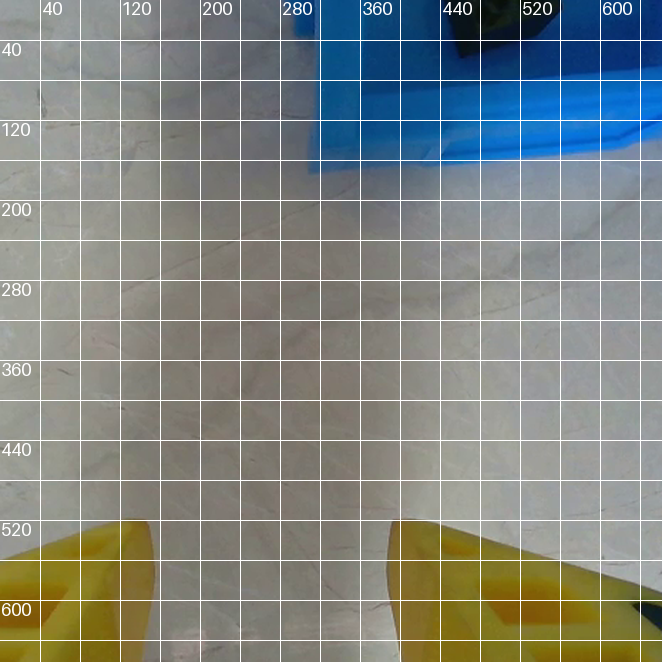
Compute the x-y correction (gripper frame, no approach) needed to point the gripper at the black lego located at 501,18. Right 8.5 centimetres and up 8.9 centimetres
